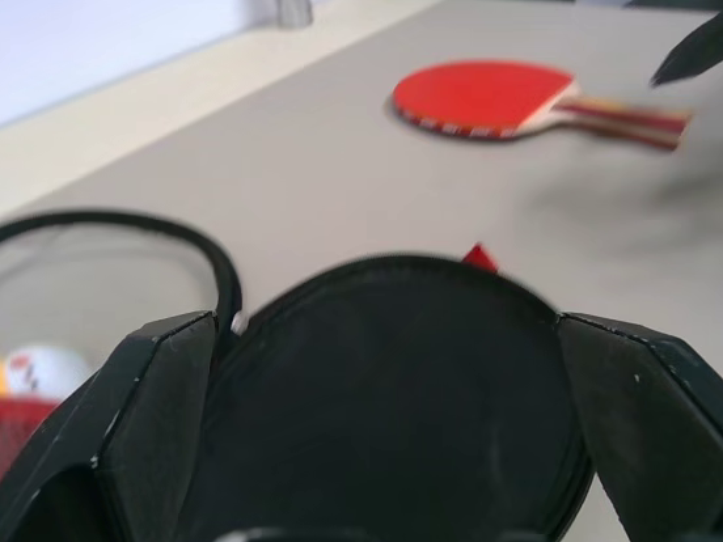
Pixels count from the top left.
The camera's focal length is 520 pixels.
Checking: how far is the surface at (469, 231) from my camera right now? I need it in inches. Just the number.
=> 13.3
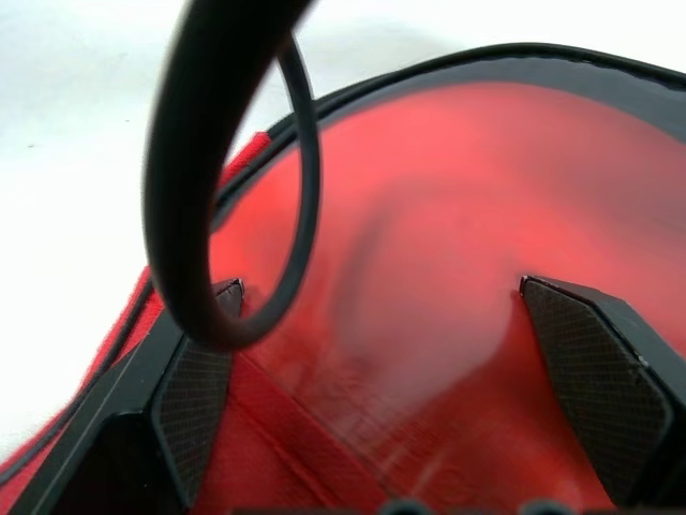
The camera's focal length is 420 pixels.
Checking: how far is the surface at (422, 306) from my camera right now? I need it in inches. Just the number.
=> 3.9
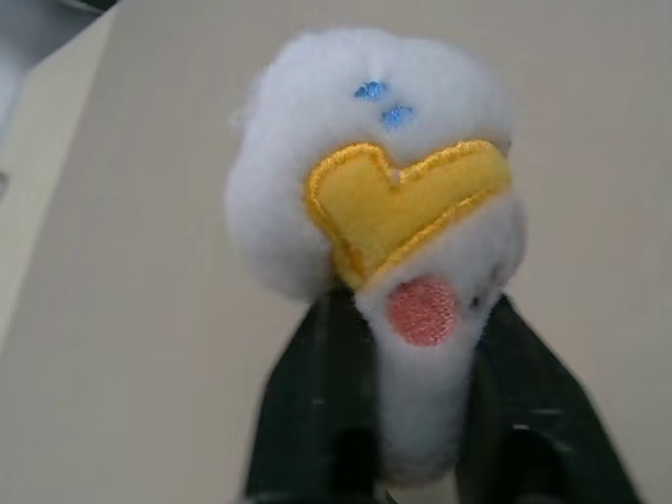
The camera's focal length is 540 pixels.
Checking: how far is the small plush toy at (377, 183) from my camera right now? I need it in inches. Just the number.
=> 2.7
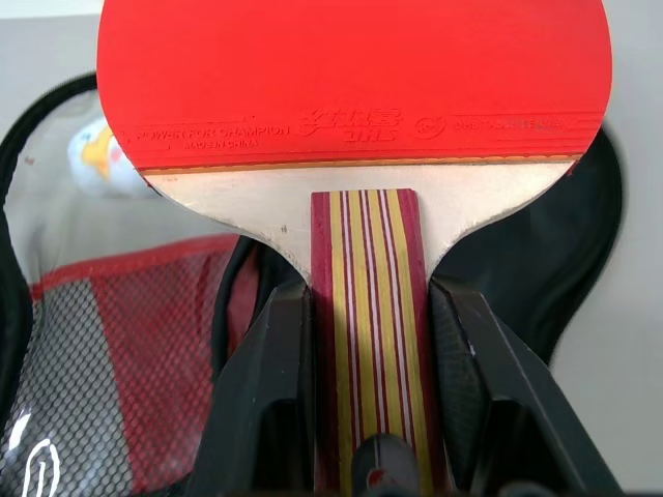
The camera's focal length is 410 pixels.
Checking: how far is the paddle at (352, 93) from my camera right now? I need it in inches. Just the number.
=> 4.3
